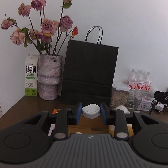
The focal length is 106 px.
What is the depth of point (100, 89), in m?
0.539
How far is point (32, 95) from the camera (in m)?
0.535
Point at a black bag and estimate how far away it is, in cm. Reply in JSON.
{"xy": [89, 74], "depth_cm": 52.2}
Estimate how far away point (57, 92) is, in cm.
57.3
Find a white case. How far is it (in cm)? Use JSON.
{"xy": [91, 110], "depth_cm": 12.6}
